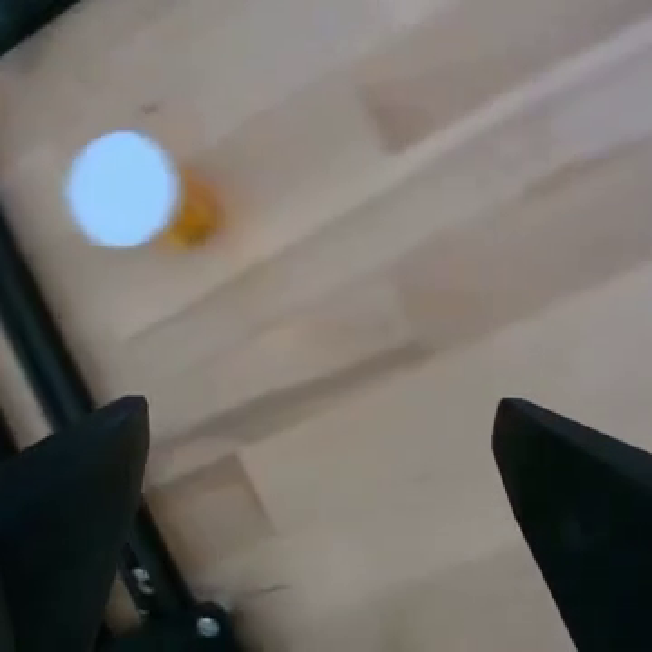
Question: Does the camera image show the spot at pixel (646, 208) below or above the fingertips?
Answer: above

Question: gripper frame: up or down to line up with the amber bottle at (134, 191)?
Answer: up

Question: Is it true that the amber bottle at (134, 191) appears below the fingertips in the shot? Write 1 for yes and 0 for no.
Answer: 0

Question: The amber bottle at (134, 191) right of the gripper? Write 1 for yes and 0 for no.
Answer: 0

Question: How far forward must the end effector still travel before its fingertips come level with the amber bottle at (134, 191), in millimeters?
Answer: 137 millimeters

